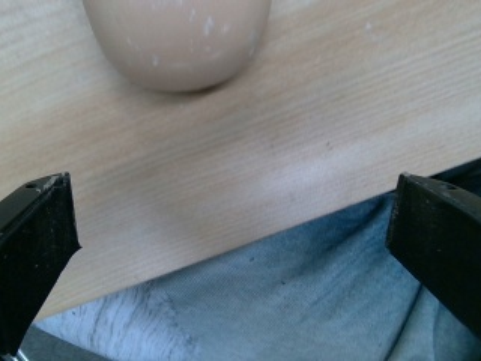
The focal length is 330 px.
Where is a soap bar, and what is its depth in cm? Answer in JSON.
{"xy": [179, 41], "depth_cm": 9.2}
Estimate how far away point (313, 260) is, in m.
0.215
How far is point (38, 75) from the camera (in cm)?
11.6
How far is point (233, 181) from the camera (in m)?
0.133
